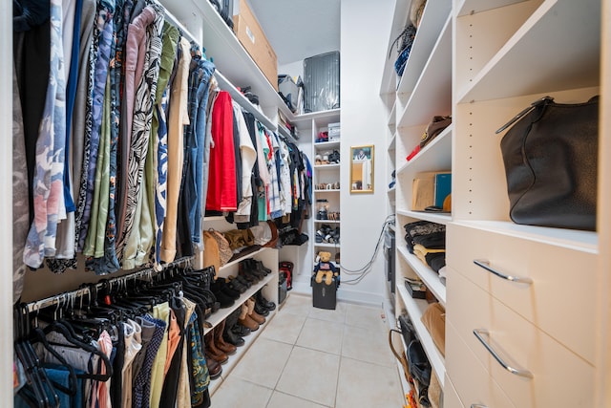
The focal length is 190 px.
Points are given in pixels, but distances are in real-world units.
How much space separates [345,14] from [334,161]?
58.9 inches

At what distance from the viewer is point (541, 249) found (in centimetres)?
31

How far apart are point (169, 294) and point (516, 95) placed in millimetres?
1394

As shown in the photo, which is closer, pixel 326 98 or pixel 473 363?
pixel 473 363

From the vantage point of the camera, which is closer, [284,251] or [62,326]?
[62,326]

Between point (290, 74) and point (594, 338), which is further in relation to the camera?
point (290, 74)

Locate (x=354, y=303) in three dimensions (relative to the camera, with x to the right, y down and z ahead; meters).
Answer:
(0.54, 1.08, 2.11)

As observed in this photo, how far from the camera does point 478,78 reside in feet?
1.64

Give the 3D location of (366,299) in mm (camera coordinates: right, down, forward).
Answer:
(653, 1028, 2082)

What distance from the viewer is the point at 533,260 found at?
327 millimetres

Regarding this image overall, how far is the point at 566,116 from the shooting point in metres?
0.39

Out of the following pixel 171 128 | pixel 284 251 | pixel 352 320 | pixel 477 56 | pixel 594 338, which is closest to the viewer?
pixel 594 338

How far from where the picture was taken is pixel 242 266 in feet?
6.09

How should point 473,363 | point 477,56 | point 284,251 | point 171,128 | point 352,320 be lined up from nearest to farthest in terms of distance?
point 473,363, point 477,56, point 171,128, point 352,320, point 284,251

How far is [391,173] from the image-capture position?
6.41 feet

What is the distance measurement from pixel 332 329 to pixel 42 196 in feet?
6.16

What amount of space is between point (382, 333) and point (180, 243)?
5.64 feet

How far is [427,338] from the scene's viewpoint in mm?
860

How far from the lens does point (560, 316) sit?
0.28 meters

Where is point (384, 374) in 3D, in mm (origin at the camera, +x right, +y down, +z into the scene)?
(511, 1102, 1254)

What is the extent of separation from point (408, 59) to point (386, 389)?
1.91 metres

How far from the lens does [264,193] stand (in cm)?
130

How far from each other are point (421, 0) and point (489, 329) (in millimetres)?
1391
